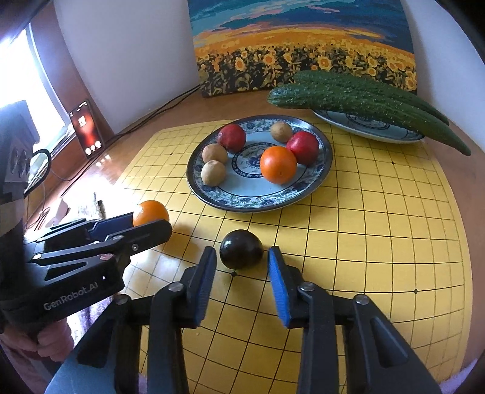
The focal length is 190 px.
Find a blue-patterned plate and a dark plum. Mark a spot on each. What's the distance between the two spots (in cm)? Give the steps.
Blue-patterned plate: at (315, 185), depth: about 13.9 cm
Dark plum: at (241, 248), depth: about 11.3 cm
Offset across the image: about 7.2 cm
Depth offset = 13.9 - 11.3 = 2.6 cm
Straight-line distance = sqrt(offset across the image^2 + depth offset^2) = sqrt(7.2^2 + 2.6^2) = 7.7 cm
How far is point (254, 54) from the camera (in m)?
0.289
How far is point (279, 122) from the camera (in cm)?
18.5
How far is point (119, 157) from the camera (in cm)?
31.3
